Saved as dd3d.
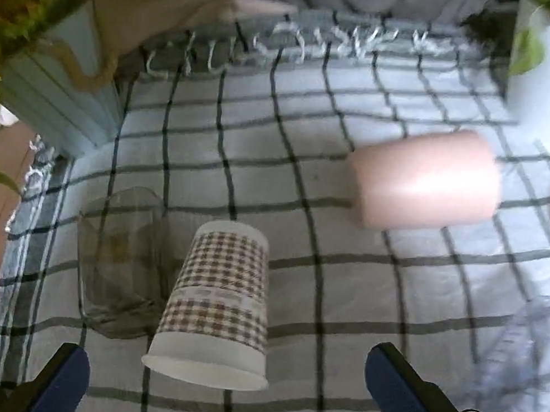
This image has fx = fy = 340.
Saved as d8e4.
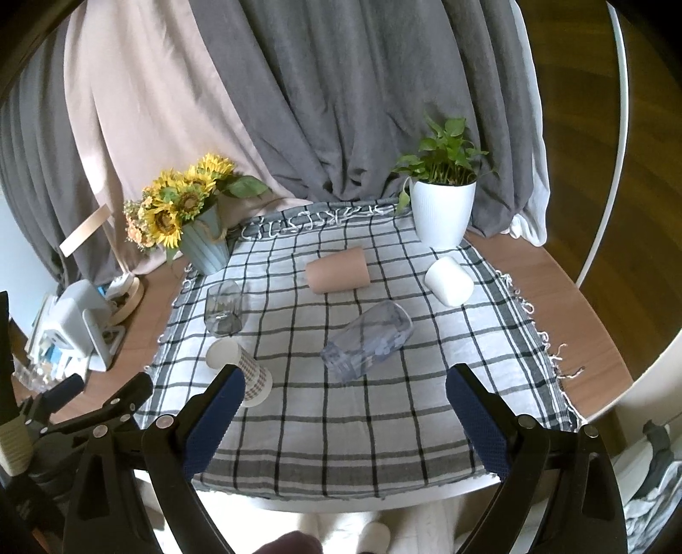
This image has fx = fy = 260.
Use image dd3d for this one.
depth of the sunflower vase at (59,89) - 0.269m
